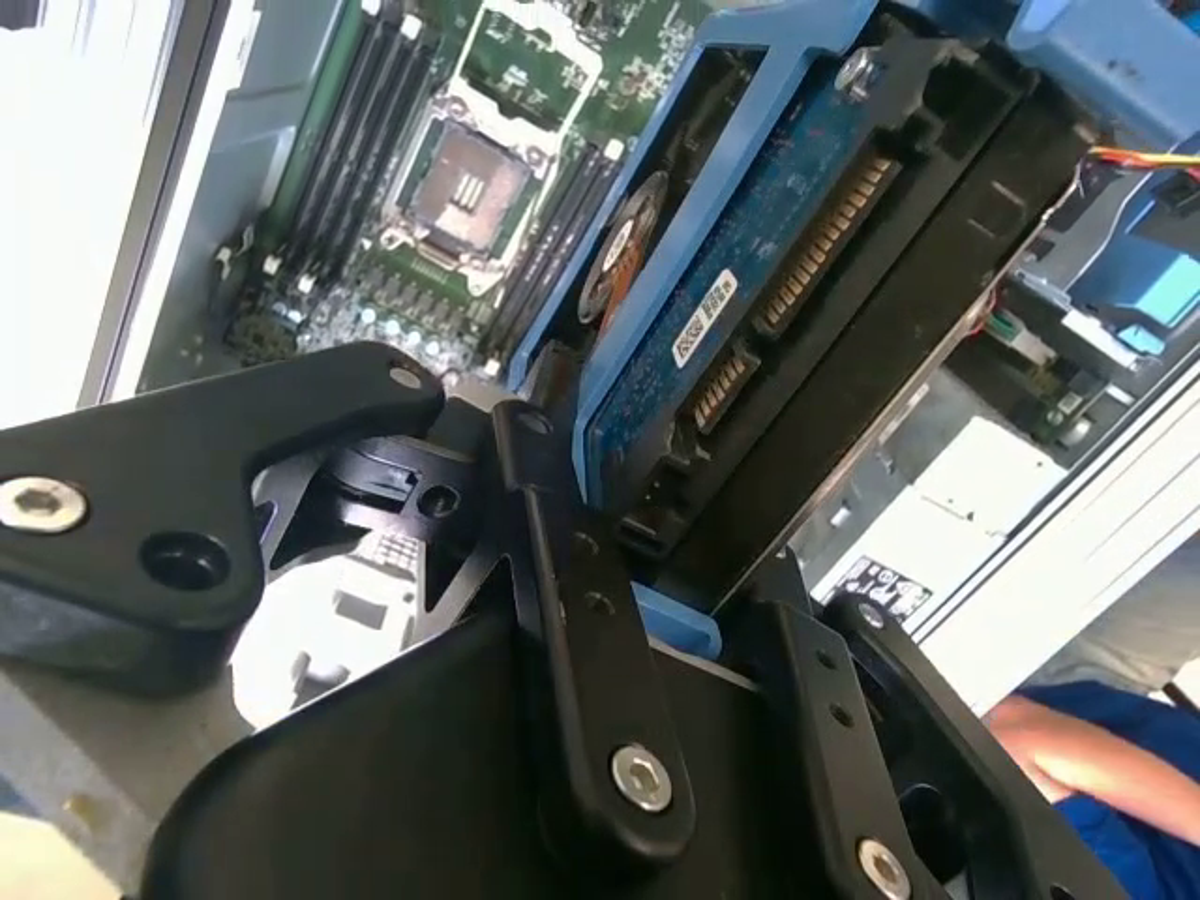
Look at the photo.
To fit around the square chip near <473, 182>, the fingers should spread 5 centimetres.
